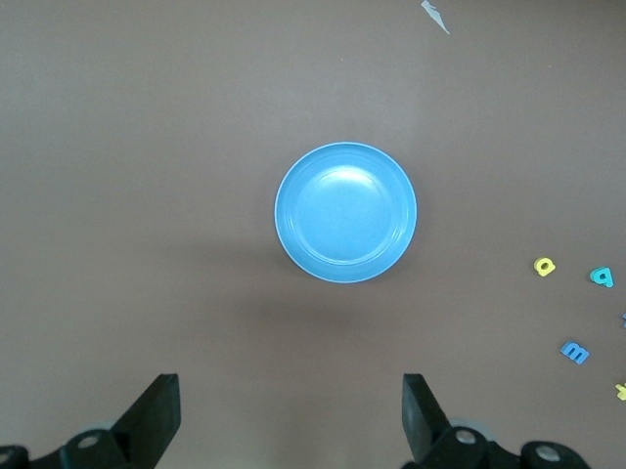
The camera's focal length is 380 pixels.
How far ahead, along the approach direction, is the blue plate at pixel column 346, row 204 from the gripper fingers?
15.2 in
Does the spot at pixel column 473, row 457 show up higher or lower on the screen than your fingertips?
lower
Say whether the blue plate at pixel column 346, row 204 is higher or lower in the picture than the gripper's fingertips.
higher
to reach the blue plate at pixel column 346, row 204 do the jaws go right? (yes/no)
yes
